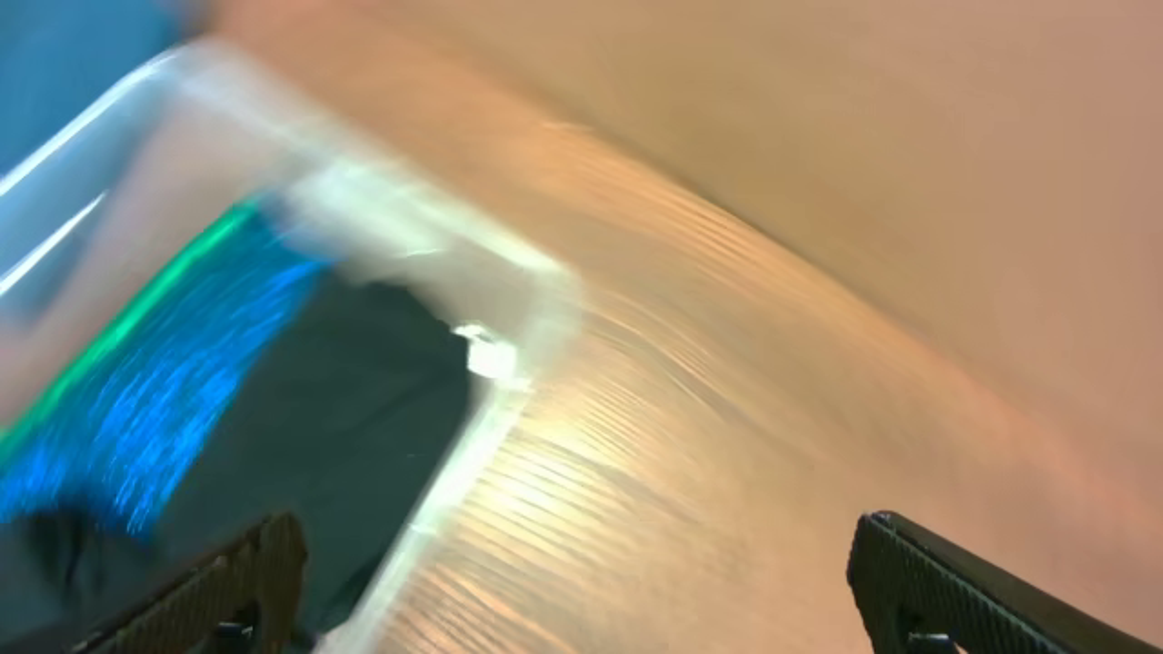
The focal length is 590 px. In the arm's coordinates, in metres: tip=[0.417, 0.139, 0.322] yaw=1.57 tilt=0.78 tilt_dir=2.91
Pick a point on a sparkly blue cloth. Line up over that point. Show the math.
Sparkly blue cloth: at (178, 342)
Spot straight below the gripper: (467, 527)
Error right in the image ≈ -0.182 m
Error up in the image ≈ 0.104 m
Image right, in the arm's axes = (cos(yaw), sin(yaw)) = (cos(1.57), sin(1.57)) = (0.001, 1.000)
Image up, in the arm's axes = (-sin(yaw), cos(yaw)) = (-1.000, 0.001)
Move = error right × image right + error up × image up = -0.182 × (0.001, 1.000) + 0.104 × (-1.000, 0.001) = (-0.104, -0.182) m
Target = tip + move = (0.417, 0.139) + (-0.104, -0.182) = (0.313, -0.043) m
Length of the move = √((-0.104)² + (-0.182)²) = 0.210 m
Lined up before the move (within 0.02 m)? 0.210 ≥ 0.02, so no
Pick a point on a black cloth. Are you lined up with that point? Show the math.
Black cloth: at (337, 429)
Spot straight below the gripper: (467, 527)
Error right in the image ≈ -0.082 m
Error up in the image ≈ 0.053 m
Image right, in the arm's axes = (cos(yaw), sin(yaw)) = (cos(1.57), sin(1.57)) = (0.001, 1.000)
Image up, in the arm's axes = (-sin(yaw), cos(yaw)) = (-1.000, 0.001)
Move = error right × image right + error up × image up = -0.082 × (0.001, 1.000) + 0.053 × (-1.000, 0.001) = (-0.053, -0.082) m
Target = tip + move = (0.417, 0.139) + (-0.053, -0.082) = (0.364, 0.057) m
Length of the move = √((-0.053)² + (-0.082)²) = 0.098 m
Lined up (within 0.02 m)? 0.098 ≥ 0.02, so no
